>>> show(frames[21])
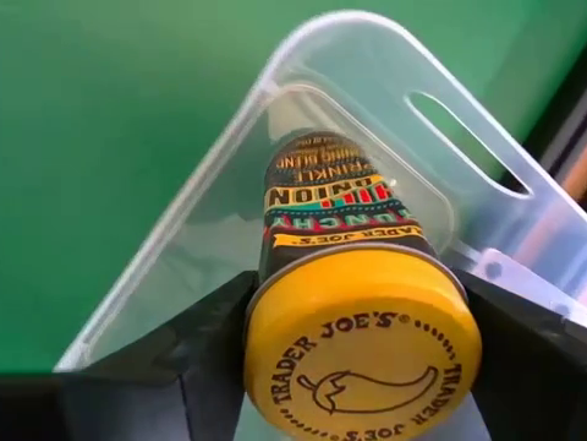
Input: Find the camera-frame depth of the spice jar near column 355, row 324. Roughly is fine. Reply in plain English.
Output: 71 mm, roughly.
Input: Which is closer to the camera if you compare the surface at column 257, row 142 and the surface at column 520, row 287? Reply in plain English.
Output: It's the surface at column 257, row 142.
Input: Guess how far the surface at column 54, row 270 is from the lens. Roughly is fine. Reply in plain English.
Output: Its depth is about 182 mm.
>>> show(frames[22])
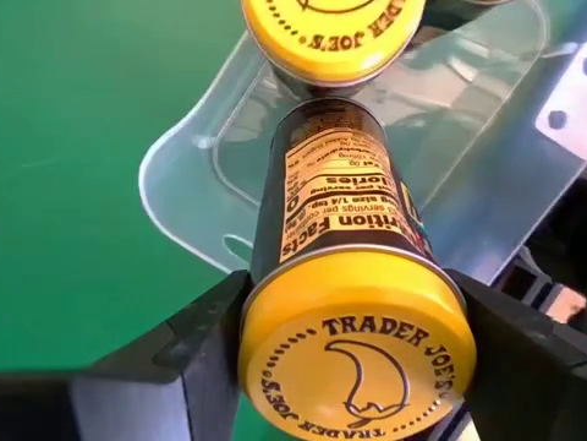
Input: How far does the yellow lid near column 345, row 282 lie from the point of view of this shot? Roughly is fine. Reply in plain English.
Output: Roughly 67 mm from the viewpoint.
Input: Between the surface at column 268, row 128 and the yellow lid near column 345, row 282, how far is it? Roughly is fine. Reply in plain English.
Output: ~162 mm
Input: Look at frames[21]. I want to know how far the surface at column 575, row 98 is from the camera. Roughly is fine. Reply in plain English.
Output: 204 mm.
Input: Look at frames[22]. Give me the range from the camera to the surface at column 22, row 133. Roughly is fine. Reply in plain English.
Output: I'd say 217 mm.
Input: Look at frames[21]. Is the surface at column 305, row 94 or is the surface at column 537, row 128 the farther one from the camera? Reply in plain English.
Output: I'd go with the surface at column 537, row 128.
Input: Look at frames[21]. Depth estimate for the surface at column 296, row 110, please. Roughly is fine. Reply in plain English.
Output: Depth: 183 mm.
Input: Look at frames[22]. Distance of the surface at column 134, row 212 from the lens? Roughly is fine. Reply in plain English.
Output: Its depth is about 228 mm.
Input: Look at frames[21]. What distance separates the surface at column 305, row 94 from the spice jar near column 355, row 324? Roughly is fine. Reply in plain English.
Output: I'd say 135 mm.
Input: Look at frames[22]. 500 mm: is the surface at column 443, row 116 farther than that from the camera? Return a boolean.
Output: False
